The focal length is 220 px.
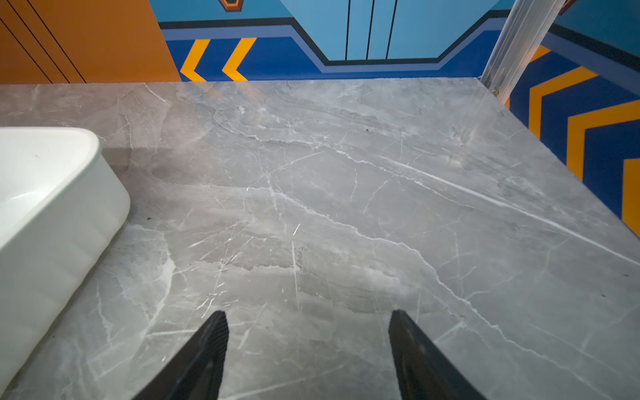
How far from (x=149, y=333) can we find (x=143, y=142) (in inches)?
9.18

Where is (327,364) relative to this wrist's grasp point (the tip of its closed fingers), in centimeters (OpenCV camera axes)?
(0.9, 4.6, 4.1)

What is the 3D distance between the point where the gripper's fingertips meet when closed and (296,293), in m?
0.071

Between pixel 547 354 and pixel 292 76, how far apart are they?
441 millimetres

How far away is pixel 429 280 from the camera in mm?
165

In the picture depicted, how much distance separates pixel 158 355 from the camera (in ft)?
0.460

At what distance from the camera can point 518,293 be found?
15.8 cm

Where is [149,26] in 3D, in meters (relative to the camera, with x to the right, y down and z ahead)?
(-0.280, -0.268, 0.381)

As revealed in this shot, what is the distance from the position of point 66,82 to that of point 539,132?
0.841 metres

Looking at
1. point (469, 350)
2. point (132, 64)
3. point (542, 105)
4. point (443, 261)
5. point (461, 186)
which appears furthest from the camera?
point (132, 64)

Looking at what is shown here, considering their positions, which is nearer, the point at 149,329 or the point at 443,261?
the point at 149,329

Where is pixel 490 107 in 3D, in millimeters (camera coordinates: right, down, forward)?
(254, -117, 322)

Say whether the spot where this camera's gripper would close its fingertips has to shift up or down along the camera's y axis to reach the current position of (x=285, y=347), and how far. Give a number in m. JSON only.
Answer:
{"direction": "down", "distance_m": 0.040}

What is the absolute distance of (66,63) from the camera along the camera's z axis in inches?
16.59

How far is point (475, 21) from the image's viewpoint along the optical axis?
36.1 centimetres

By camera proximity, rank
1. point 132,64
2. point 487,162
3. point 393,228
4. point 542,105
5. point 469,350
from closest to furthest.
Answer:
point 469,350, point 393,228, point 487,162, point 542,105, point 132,64

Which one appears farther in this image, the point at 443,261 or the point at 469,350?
the point at 443,261

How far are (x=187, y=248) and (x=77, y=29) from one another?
474 mm

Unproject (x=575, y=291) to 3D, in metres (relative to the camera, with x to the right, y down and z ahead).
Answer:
(0.184, 0.064, 0.158)

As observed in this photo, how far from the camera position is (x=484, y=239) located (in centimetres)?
18.5

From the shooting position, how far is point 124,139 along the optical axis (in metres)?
0.295

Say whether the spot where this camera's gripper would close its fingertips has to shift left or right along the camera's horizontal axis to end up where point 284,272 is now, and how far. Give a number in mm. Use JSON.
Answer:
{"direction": "left", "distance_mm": 22}

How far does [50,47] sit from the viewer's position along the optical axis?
40.3cm

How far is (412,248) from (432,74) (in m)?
0.366

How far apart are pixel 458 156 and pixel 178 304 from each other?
30.0 cm

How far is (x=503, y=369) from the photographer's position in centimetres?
13.1

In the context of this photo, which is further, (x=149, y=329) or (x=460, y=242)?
(x=460, y=242)
